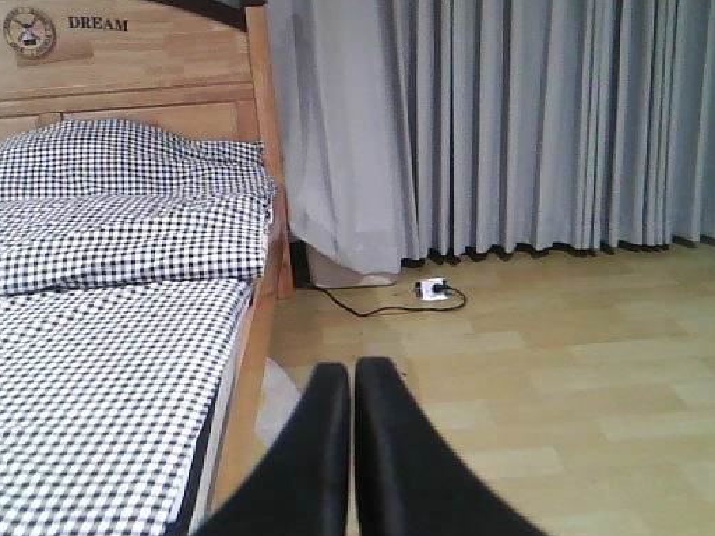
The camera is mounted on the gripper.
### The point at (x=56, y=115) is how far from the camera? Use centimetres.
215.6 centimetres

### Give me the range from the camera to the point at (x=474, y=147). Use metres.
2.664 metres

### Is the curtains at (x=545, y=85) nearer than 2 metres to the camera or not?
no

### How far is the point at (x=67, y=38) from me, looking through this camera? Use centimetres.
209.5 centimetres

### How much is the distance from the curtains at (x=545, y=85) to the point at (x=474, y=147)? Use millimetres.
344 millimetres

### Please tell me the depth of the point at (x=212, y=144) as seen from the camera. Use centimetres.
194.4 centimetres

